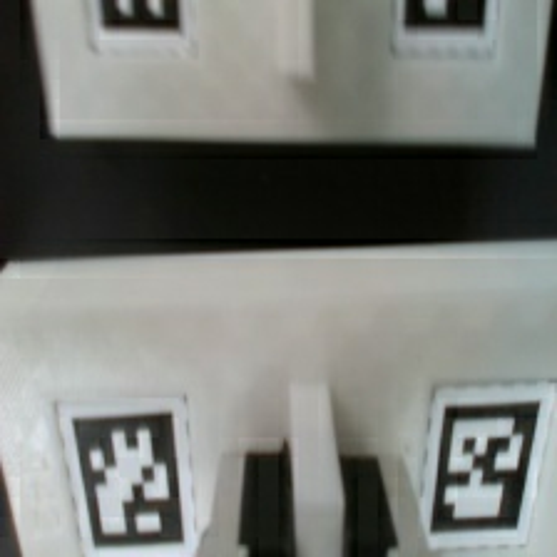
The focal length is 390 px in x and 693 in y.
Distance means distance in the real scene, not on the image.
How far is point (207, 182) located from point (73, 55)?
38mm

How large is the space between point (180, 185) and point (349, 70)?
0.052m

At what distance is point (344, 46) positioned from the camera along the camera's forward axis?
0.328 feet

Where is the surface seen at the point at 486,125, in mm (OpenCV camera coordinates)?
(55, -22, 106)

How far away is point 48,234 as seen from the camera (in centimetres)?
11.9

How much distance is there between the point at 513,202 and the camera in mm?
118

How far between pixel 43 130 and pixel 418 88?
104 millimetres

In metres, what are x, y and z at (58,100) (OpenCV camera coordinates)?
(-0.059, -0.026, 0.103)

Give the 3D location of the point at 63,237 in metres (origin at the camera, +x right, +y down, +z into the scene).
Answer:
(-0.066, -0.006, 0.119)

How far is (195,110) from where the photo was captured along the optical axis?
0.103m

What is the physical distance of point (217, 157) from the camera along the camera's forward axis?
11.3 centimetres

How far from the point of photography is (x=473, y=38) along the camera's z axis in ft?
0.325

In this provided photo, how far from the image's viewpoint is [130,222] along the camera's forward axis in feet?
0.389

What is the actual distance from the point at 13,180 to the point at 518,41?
14.1cm

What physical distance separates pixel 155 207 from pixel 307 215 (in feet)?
0.149

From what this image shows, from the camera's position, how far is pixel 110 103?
0.338 ft

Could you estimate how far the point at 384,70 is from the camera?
0.102 m
